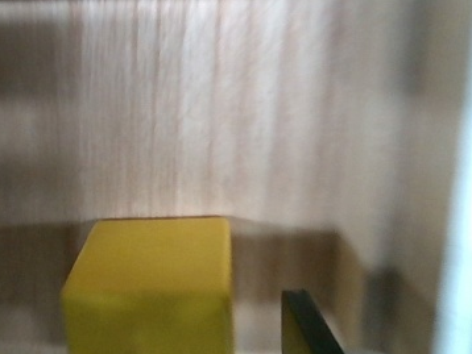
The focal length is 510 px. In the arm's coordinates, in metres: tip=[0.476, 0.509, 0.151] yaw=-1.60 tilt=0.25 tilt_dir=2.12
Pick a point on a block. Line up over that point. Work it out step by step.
Block: at (153, 324)
Going straight down, the gripper lands at: (131, 300)
Error right in the picture ≈ 0.010 m
Error up in the picture ≈ 0.000 m
Picture right, in the arm's axes = (cos(yaw), sin(yaw)) = (cos(-1.60), sin(-1.60)) = (-0.029, -1.000)
Picture up, in the arm's axes = (-sin(yaw), cos(yaw)) = (1.000, -0.029)
Move = error right × picture right + error up × picture up = 0.010 × (-0.029, -1.000) + 0.000 × (1.000, -0.029) = (0.000, -0.010) m
Target = tip + move = (0.476, 0.509) + (0.000, -0.010) = (0.476, 0.499) m
Distance to move = √(0.000² + (-0.010)²) = 0.010 m
Lined up already (within 0.02 m)? 0.010 < 0.02, so yes
